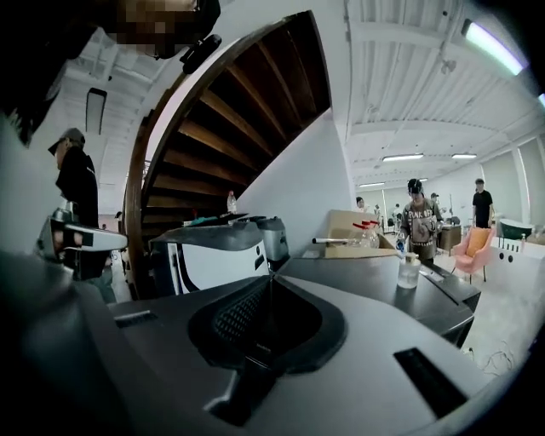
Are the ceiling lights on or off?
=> on
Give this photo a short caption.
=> Wide-angle view of a bright workspace with people
depth from camera for the spot at <324, 181>
=> about 153.5 cm
In this picture, how far from the camera is the wooden staircase seen at <222, 111>?
=> about 81.4 cm
From the spot at <324, 181>, how far is the wooden staircase seen at <222, 111>?
=> about 132.6 cm
Between the spot at <257, 273> and the spot at <292, 99>, which is further from where the shot was taken?
=> the spot at <292, 99>
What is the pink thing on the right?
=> a chair
